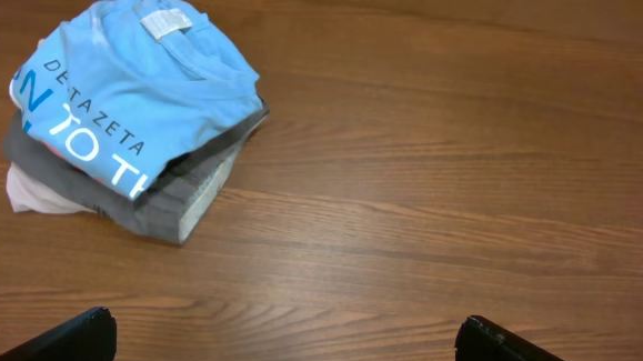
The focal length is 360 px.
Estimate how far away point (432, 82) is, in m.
0.627
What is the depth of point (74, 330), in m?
0.078
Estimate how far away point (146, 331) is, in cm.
46.9
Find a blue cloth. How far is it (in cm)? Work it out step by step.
Pixel: (126, 98)
Opposite edges: (48, 146), (215, 26)
Apparent size = sqrt((215 - 48)^2 + (146 - 26)^2) = 206 px
Physical size: about 22.1 cm
Distance = focal length * physical size / apparent size = 360 * 22.1 / 206 = 38.6 cm
